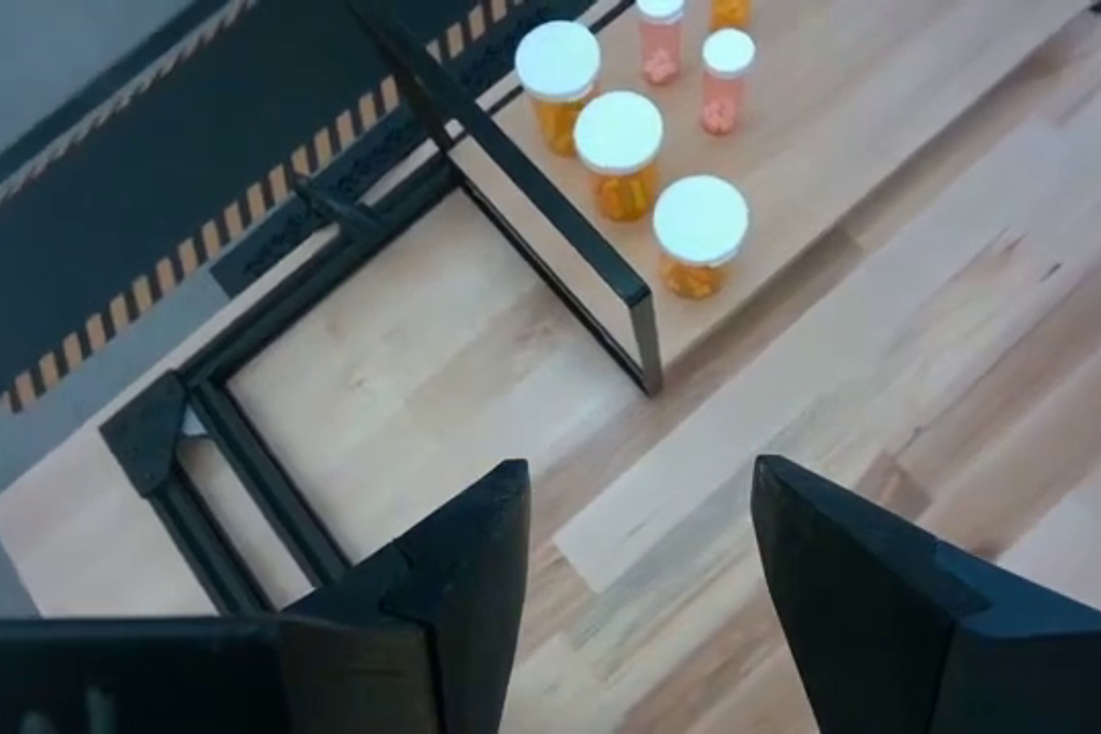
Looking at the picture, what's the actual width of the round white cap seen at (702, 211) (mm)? about 46 mm
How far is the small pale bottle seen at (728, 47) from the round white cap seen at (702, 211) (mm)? about 96 mm
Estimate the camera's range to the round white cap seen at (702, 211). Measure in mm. about 319 mm
